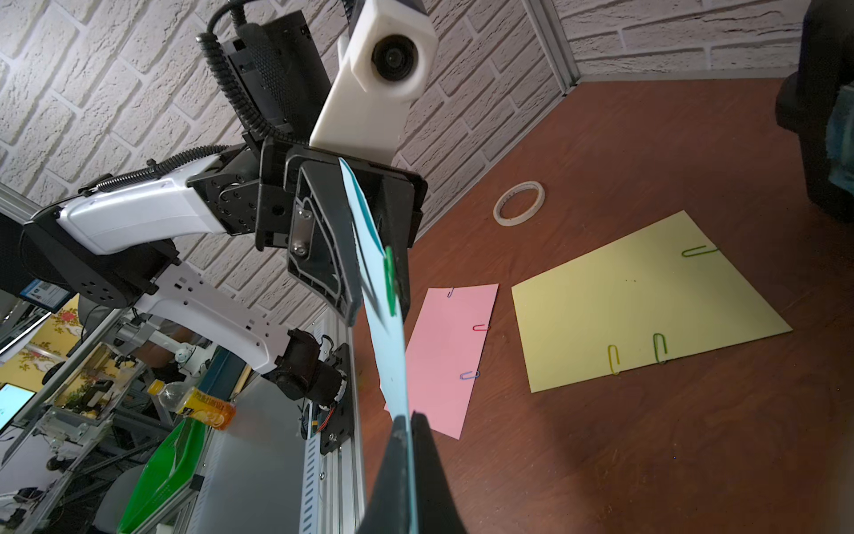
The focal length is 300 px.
Where is the pink sheet near (444, 352) left-right relative to the gripper fingers, and how far?
1. right 5 cm 2. left 5 cm
=> 1. right 5 cm
How far away along the pointing direction is the pink sheet near (444, 352) from the gripper fingertips?
1. 15 cm 2. 29 cm
=> 2. 29 cm
